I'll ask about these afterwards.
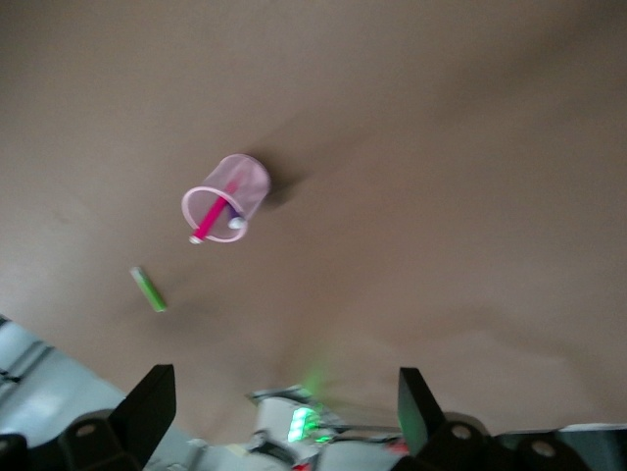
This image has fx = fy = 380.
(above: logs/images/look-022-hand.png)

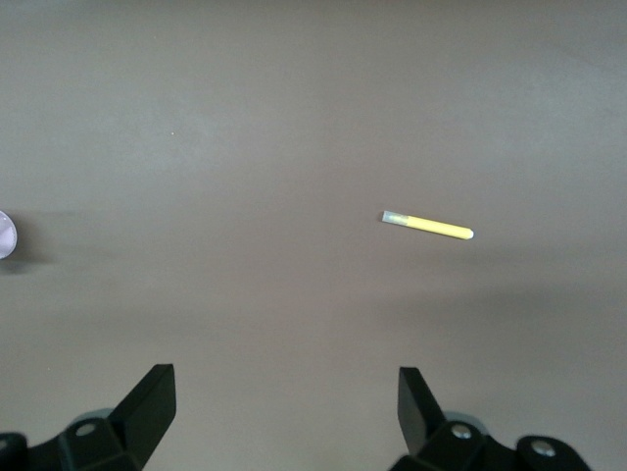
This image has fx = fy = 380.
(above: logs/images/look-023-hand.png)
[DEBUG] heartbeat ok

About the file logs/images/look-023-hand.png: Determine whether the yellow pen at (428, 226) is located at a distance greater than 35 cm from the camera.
Yes

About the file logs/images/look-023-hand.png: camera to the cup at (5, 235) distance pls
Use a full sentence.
The cup at (5, 235) has a depth from the camera of 55.3 cm.

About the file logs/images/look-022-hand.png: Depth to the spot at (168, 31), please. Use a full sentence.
The spot at (168, 31) appears at a camera distance of 46.5 cm.

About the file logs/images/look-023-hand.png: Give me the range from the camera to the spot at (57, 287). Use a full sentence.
The spot at (57, 287) sits 59.1 cm from the camera.

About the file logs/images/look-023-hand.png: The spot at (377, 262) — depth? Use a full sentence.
From the lens, the spot at (377, 262) is about 56.8 cm away.

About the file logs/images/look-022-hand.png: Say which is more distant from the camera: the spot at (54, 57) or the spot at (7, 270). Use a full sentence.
Of the spot at (54, 57) and the spot at (7, 270), the one farther from the camera is the spot at (7, 270).

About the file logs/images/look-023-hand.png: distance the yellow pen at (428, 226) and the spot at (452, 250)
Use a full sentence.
Measured in 3D, the distance from the yellow pen at (428, 226) to the spot at (452, 250) is 5.4 cm.

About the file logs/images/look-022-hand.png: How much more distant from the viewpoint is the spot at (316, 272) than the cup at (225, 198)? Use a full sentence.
The range offset of the spot at (316, 272) beyond the cup at (225, 198) is 17.0 cm.

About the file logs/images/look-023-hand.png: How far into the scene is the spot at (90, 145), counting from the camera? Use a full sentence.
The range from the camera to the spot at (90, 145) is 55.5 cm.

